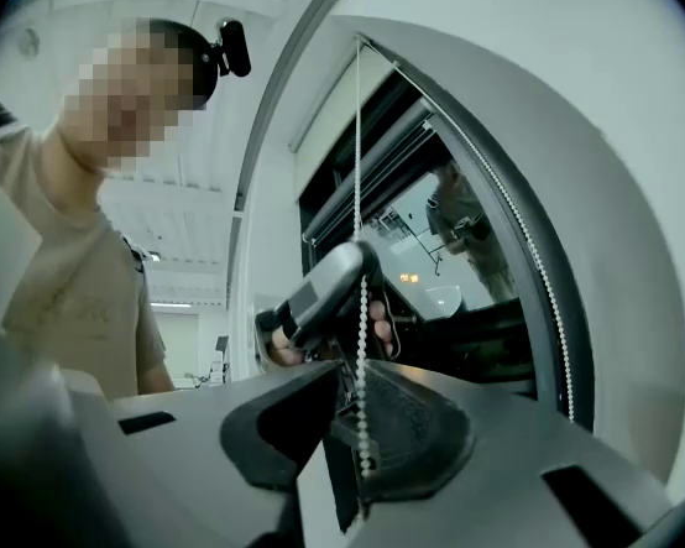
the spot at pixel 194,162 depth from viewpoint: 128 cm
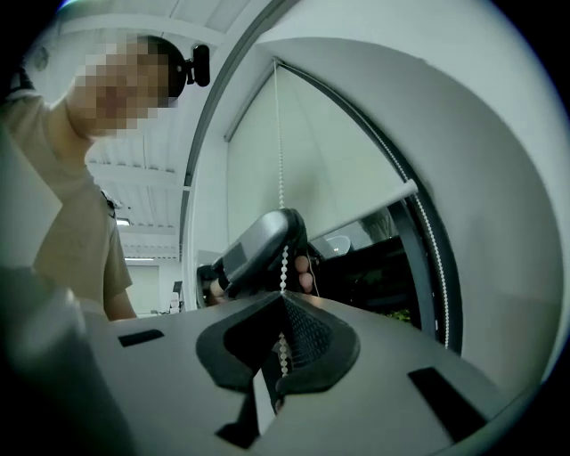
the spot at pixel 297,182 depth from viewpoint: 37 cm
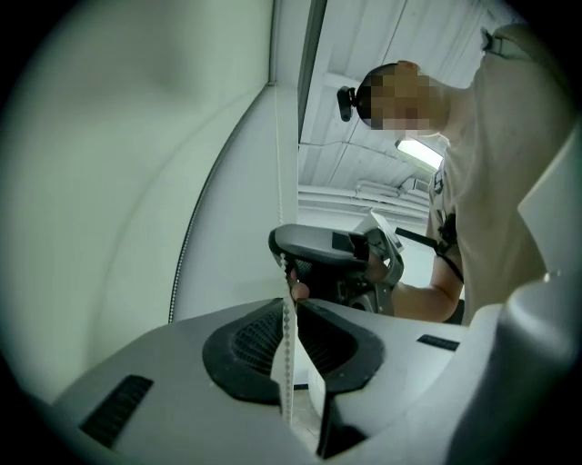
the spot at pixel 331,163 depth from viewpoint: 175 cm
